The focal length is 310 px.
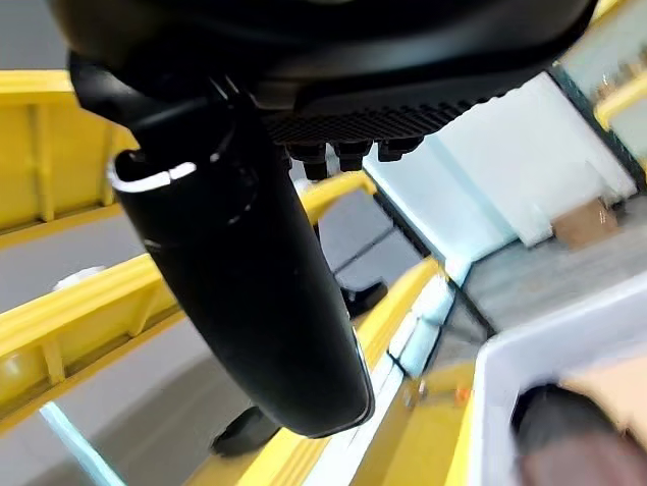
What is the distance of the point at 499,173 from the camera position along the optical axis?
1961 mm

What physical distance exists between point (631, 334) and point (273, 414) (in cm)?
52.8

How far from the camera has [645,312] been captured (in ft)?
1.266

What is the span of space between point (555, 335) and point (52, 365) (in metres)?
0.708

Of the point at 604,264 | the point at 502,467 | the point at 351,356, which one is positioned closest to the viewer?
the point at 351,356

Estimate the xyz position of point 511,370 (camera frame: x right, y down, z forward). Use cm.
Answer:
(29.1, 19.7, 47.0)

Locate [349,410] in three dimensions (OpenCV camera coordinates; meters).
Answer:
(0.006, 0.041, 0.074)

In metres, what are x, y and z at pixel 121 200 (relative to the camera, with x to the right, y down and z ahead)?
(-0.031, -0.006, 0.047)

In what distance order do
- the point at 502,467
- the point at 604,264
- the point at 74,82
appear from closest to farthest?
the point at 74,82 → the point at 502,467 → the point at 604,264

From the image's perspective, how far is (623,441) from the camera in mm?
305

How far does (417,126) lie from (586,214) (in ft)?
6.532

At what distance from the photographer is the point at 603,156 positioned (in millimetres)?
1645

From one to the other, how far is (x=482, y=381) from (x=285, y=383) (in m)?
0.519

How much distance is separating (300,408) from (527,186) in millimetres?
2233

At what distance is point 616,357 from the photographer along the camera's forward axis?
40.2cm

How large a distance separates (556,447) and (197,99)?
1.607ft

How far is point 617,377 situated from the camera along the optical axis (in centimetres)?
38.0

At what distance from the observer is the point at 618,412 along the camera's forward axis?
0.338 metres

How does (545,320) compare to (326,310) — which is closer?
(326,310)

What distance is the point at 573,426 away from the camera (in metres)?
0.356

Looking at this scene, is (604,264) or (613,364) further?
(604,264)

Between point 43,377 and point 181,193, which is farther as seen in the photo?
point 43,377

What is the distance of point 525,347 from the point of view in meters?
0.462
